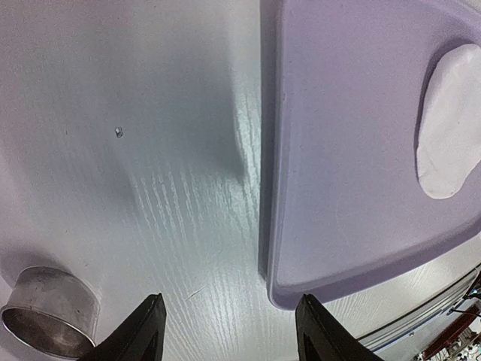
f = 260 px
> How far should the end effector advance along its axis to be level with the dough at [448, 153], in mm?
About 77 mm along the axis.
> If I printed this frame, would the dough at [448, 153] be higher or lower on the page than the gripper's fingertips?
In the frame, the dough at [448, 153] appears higher than the gripper's fingertips.
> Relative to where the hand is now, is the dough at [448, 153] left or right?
Hmm, right.
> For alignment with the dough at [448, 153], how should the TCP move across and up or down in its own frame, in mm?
You'd move 161 mm right and 39 mm up.
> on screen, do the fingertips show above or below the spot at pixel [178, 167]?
The fingertips appear below the spot at pixel [178, 167] in the picture.
